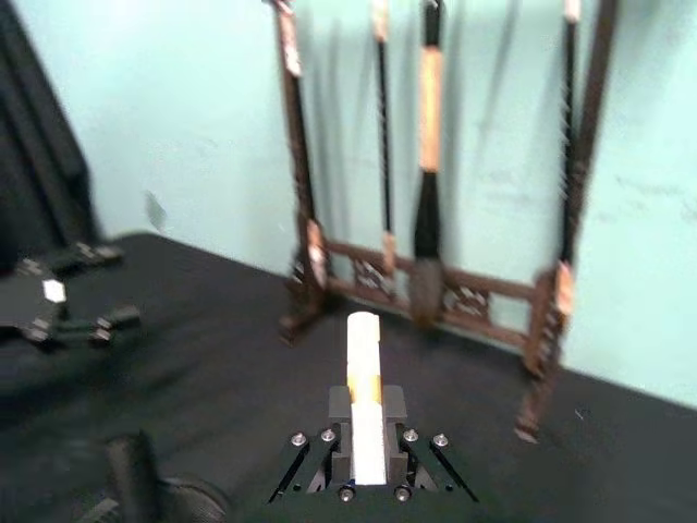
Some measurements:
Operator: ok so pixel (477, 277) and pixel (244, 389), which one is further away from the camera in this shot
Robot: Pixel (244, 389)
Operator: Which object has the greater depth, pixel (245, 403) or pixel (539, 470)?
Robot: Pixel (245, 403)
Operator: Is pixel (237, 289) located more distant from the camera compared to pixel (44, 221)?
Robot: No
